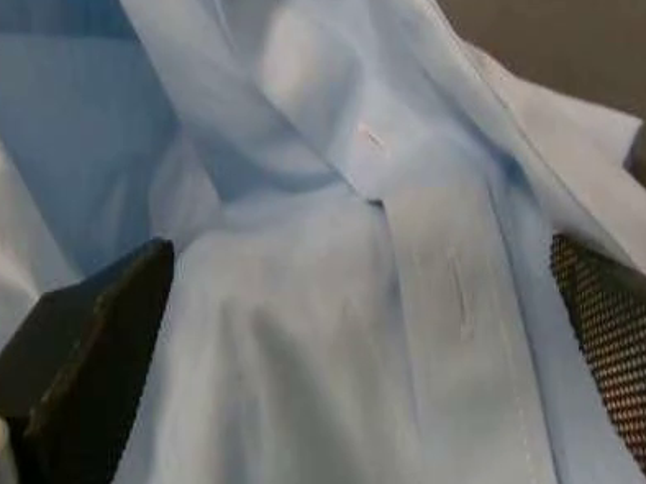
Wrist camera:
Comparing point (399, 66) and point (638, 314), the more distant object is point (399, 66).
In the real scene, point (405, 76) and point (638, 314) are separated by 3.5 inches, point to point.
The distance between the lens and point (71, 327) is 3.7 inches.
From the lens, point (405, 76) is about 6.5 inches away.
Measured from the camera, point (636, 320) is 3.9 inches away.
